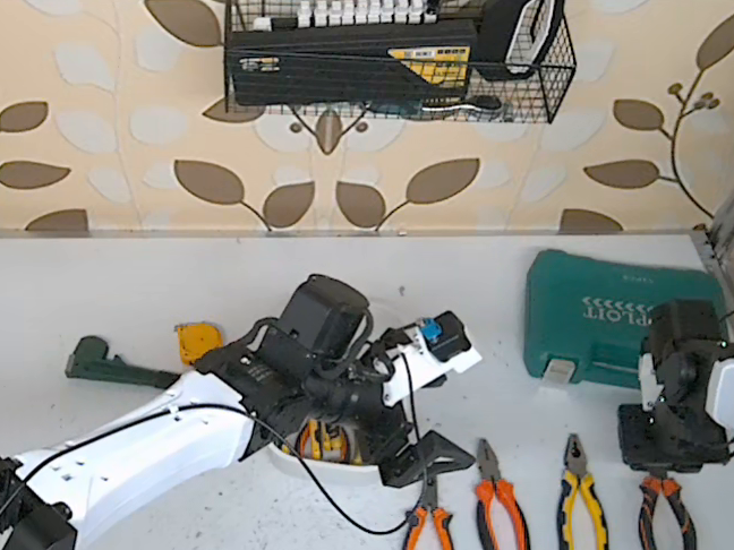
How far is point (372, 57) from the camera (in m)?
0.83
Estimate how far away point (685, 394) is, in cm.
73.3
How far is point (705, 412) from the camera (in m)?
0.71
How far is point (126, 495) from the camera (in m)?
0.52
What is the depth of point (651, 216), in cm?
123.9
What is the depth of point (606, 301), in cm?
107.8
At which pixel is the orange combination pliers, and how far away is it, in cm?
(491, 484), 96.1 cm
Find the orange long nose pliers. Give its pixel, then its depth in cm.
(417, 515), 93.5 cm
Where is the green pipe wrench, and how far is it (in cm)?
(90, 358), 107.0 cm
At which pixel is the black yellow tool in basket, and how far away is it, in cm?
(452, 44), 82.8 cm
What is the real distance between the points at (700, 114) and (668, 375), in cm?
52.6
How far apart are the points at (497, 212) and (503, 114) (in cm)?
33.8
